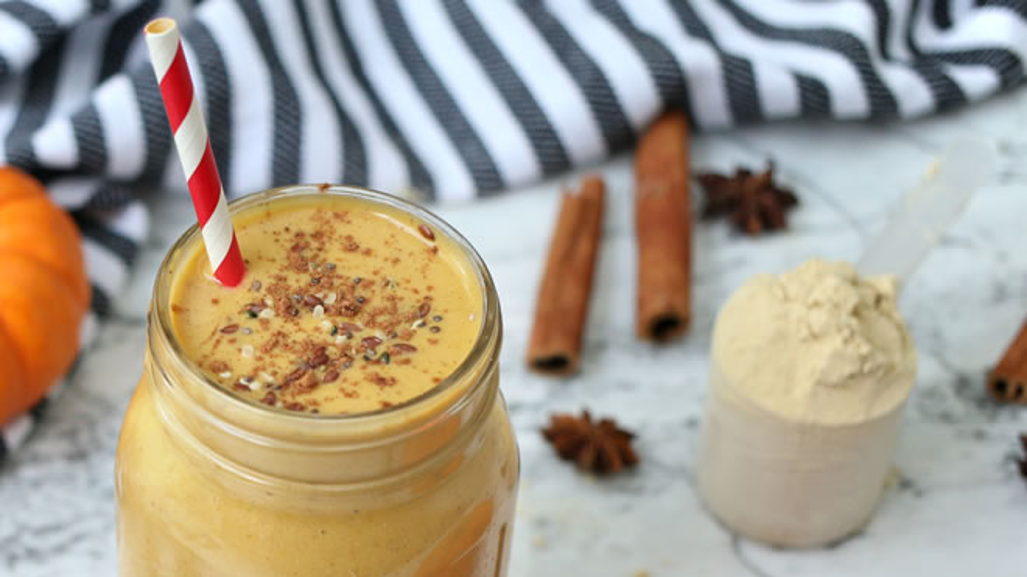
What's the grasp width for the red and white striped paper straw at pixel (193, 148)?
Approx. 0.6 centimetres.
